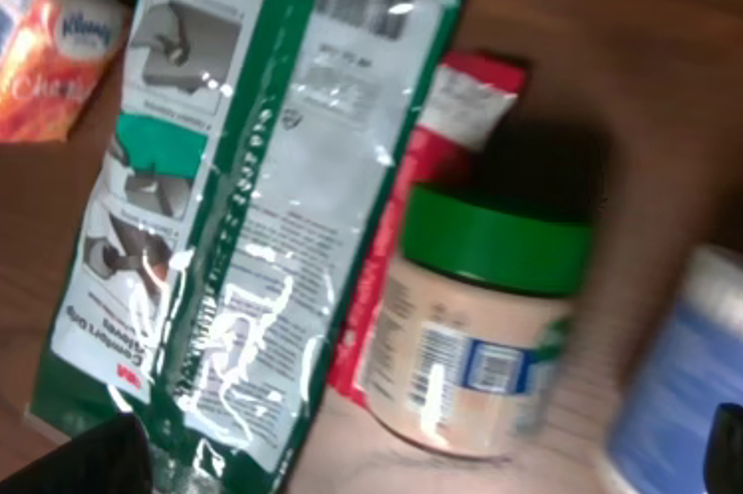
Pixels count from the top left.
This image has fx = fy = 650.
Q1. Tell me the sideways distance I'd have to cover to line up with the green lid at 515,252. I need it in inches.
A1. Just about 1.2 in to the right.

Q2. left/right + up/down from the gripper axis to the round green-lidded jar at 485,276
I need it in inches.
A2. You'd move 0.8 in to the right and 1.0 in down.

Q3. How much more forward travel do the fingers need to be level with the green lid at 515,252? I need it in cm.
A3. About 10.9 cm along the axis.

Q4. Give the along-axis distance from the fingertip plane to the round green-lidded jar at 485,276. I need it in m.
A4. Roughly 0.106 m ahead of the tips.

